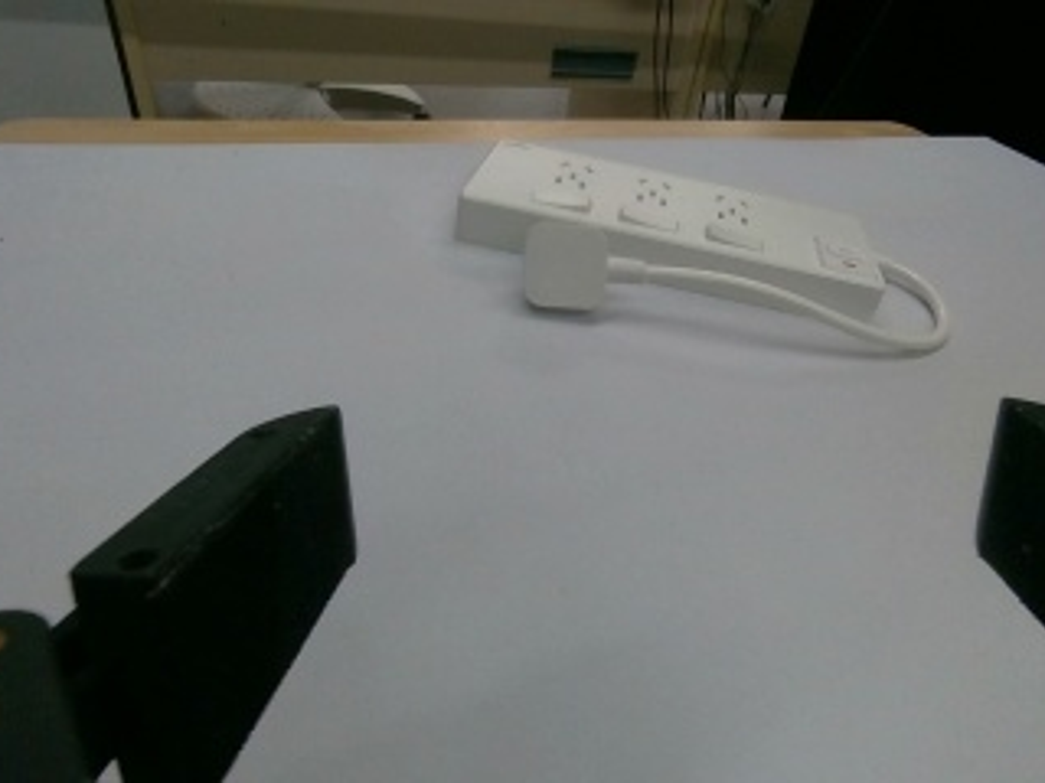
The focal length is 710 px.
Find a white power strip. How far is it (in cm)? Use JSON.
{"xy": [690, 223], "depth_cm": 36.0}
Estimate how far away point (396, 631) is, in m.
0.188
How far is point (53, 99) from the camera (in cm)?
116.7
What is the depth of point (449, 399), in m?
0.263
